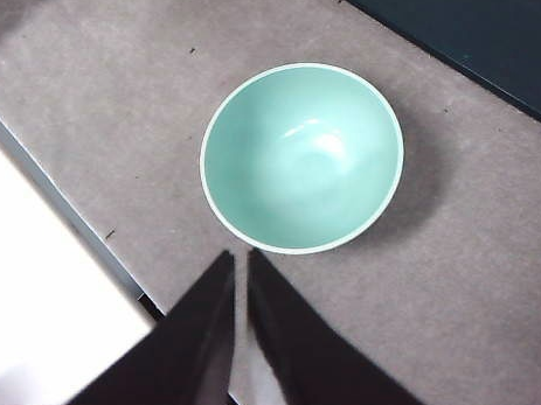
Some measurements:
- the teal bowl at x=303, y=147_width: 0.119 meters
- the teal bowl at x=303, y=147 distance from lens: 0.366 meters
